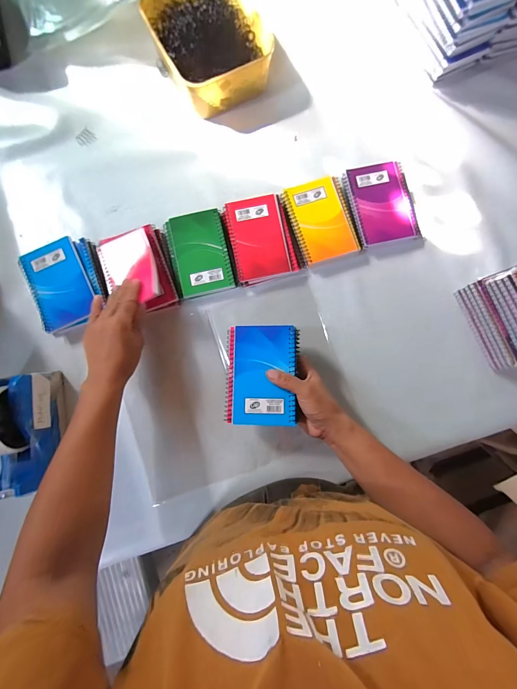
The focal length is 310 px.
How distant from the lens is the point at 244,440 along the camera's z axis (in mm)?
466

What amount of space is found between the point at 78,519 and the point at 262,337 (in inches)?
11.06

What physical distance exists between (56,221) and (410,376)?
2.013 ft

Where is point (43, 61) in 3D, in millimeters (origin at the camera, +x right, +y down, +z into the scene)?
(-374, -494, 538)

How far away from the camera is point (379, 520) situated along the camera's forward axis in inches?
10.60

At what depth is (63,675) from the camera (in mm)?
200

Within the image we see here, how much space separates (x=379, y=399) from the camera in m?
0.476

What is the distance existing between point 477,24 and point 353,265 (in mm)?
379

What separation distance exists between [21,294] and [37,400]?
17.5cm

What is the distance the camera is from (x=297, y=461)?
0.467m

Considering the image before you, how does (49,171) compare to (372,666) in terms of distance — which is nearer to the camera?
(372,666)

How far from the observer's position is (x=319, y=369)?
0.477m

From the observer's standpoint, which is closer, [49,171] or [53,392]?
[53,392]

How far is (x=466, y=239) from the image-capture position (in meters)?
0.504

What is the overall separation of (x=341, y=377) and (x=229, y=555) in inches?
11.55

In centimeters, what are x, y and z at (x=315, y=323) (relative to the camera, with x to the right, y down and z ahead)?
(8.9, -3.3, 48.4)

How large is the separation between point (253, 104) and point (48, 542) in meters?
0.671

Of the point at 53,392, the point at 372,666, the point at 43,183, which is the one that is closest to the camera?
the point at 372,666

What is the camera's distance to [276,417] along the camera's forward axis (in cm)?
39.7

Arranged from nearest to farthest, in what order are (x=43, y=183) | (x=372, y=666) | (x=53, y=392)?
(x=372, y=666) → (x=53, y=392) → (x=43, y=183)

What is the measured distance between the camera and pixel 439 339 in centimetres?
48.2

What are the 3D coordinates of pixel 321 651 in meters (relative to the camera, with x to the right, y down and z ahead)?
(0.035, 0.170, 0.171)
